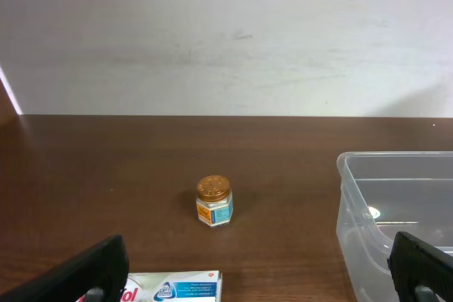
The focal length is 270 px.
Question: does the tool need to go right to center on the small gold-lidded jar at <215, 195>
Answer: no

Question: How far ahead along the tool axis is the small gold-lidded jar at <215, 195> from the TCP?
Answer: Estimated 19.2 centimetres.

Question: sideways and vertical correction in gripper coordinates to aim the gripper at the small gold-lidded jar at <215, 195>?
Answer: You'd move 5.5 centimetres left and 11.4 centimetres down.

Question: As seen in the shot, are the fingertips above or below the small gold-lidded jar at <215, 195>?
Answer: The fingertips appear below the small gold-lidded jar at <215, 195> in the shot.

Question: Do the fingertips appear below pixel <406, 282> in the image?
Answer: No.

